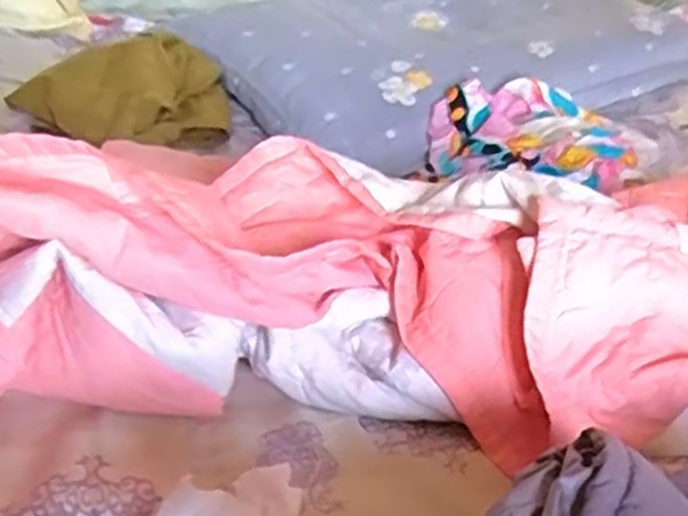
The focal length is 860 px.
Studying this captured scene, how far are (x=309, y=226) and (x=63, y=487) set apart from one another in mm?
296

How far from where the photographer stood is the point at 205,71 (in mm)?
1119

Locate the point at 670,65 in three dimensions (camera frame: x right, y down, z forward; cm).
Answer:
(46.1, -26.2, 124.5)

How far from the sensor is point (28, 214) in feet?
2.093

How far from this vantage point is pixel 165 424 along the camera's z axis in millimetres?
697

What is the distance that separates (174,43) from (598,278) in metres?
0.648

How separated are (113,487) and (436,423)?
0.264 meters

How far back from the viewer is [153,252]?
0.657 meters

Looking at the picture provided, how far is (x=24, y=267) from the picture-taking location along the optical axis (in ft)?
2.159

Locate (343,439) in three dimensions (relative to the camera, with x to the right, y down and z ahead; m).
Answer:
(0.000, 0.151, 0.697)

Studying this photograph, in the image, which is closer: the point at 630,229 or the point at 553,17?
the point at 630,229

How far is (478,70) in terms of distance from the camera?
3.659 feet

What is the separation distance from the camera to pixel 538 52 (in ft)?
3.907

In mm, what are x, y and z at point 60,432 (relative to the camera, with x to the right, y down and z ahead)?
(-228, 143, 691)

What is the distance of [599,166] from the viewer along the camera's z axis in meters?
0.945

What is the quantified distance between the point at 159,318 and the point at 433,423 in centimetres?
23.9

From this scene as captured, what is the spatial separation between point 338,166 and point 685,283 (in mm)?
308

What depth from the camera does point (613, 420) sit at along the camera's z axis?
678 millimetres

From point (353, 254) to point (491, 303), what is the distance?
4.75 inches
